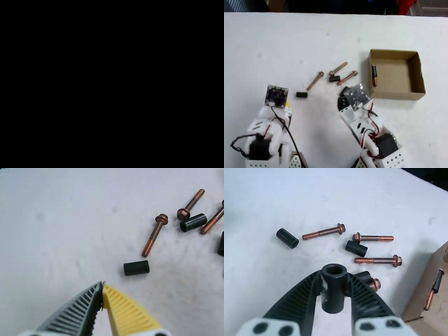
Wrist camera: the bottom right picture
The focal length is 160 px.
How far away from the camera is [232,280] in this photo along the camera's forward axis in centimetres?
21.8

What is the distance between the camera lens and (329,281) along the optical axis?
0.117m

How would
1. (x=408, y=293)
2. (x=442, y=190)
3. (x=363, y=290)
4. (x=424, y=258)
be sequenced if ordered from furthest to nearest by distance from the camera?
1. (x=442, y=190)
2. (x=424, y=258)
3. (x=408, y=293)
4. (x=363, y=290)

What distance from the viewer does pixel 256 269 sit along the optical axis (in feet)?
0.751

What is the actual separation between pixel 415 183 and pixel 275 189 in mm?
310

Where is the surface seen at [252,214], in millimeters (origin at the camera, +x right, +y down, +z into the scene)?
(-153, -67, 279)

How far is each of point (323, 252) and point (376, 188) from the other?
19.7cm

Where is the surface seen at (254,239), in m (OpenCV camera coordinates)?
(-0.135, -0.020, 0.254)

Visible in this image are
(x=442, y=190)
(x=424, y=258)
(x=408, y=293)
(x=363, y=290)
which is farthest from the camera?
(x=442, y=190)

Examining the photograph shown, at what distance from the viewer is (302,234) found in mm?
268

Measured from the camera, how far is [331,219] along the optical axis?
29.0 cm

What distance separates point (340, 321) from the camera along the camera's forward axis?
206 mm

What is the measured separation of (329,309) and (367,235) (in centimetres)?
16.6

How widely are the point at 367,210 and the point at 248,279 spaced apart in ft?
0.773

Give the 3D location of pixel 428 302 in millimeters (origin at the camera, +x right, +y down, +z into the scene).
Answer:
(123, 69, 219)

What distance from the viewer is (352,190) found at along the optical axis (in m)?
0.336

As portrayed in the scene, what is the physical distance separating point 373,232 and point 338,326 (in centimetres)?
16.7

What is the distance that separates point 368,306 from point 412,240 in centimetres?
23.1

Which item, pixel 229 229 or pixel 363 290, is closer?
pixel 363 290

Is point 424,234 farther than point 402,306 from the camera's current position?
Yes

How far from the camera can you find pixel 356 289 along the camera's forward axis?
0.107 metres

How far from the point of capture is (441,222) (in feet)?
1.031

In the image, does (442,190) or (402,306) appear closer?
(402,306)
